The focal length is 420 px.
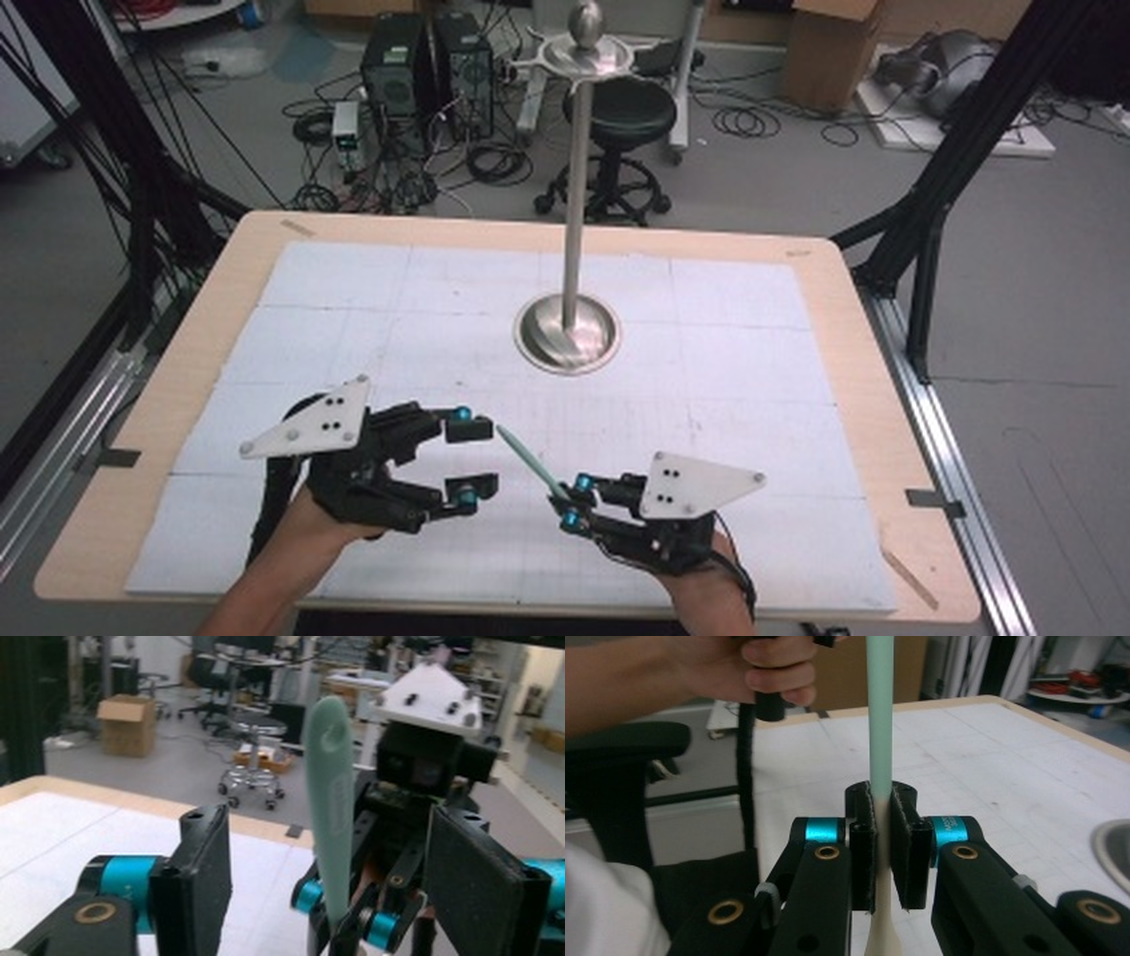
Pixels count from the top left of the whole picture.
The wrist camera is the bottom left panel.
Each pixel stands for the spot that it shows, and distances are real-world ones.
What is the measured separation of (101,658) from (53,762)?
1.15 meters

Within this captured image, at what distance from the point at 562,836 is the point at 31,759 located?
299.3 cm

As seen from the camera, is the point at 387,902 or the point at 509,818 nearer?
the point at 387,902

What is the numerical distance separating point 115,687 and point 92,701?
0.734ft

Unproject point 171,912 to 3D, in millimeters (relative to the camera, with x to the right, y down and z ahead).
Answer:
(-20, 21, 75)

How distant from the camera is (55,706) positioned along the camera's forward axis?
3.31 meters

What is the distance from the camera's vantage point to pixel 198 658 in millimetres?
3801

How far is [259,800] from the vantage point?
2.50 meters

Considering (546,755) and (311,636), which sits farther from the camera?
(546,755)

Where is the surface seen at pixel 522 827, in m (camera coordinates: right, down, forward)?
(1.619, 0.210, 2.795)

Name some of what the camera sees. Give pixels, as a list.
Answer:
- handle (328, 778)

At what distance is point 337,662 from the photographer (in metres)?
3.87

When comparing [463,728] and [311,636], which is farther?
[311,636]

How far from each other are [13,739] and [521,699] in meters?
5.40

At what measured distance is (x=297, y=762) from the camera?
3310mm

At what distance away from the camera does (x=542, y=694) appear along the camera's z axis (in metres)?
4.99

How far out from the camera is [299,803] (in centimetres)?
252.7

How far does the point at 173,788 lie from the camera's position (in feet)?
8.19
